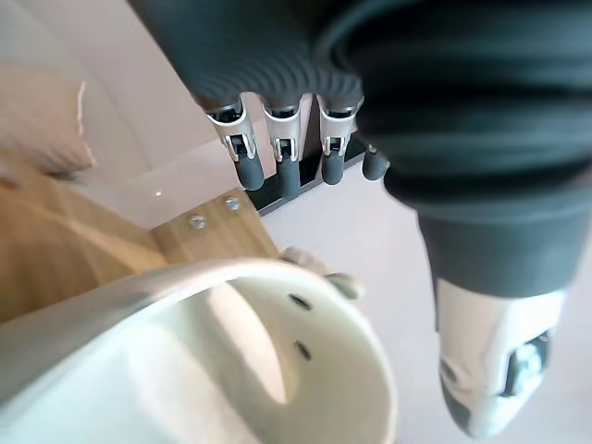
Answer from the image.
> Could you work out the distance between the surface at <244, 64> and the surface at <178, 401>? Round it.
9 centimetres
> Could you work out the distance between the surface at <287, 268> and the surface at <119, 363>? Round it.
5 centimetres
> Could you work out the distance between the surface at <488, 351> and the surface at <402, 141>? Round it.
5 centimetres
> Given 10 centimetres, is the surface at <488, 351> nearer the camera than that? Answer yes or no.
yes
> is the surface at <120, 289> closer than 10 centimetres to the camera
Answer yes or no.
yes
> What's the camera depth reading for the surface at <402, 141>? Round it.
5 centimetres
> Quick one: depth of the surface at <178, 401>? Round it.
8 centimetres
